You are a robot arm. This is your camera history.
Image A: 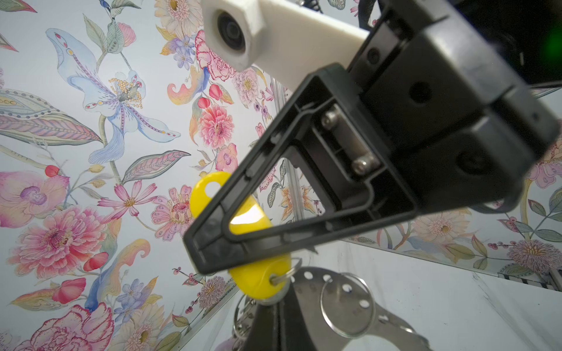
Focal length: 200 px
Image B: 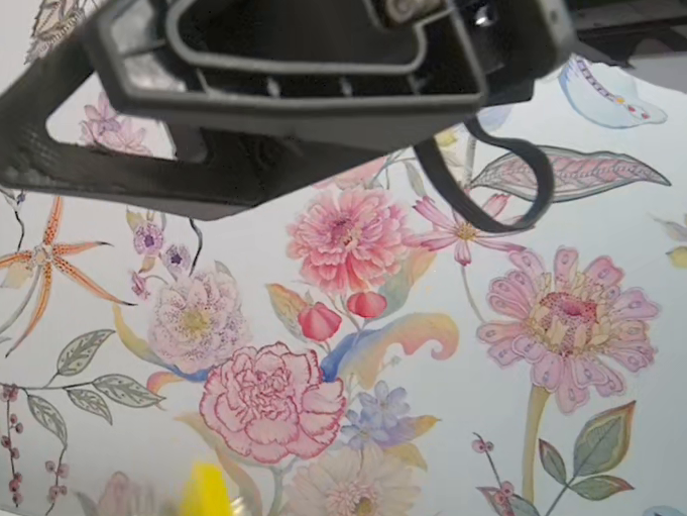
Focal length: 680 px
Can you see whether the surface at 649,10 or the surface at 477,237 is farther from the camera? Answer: The surface at 477,237
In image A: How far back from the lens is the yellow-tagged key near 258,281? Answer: Roughly 2.7 inches
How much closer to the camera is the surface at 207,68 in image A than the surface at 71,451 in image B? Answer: 7.8 inches
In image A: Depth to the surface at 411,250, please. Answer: Roughly 27.0 inches
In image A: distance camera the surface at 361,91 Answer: Roughly 3.2 inches
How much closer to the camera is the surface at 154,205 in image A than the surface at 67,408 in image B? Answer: 12.1 inches
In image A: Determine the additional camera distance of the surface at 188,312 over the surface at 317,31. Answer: Roughly 17.7 inches
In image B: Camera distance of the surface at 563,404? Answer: Roughly 30.2 inches
